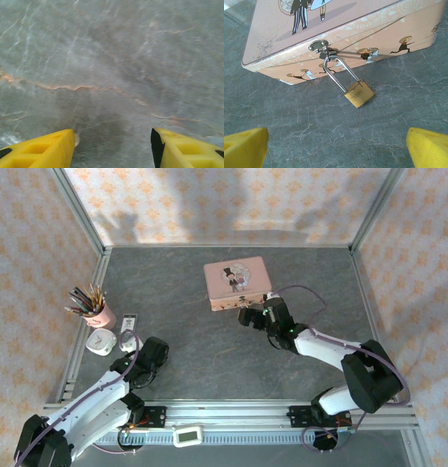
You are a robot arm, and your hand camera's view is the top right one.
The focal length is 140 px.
**What forward advance puts the fingertips level with the padlock at 358,94?**
About 3.0 inches.

**In this picture, the padlock at 358,94 is left of the gripper or right?**
Right.

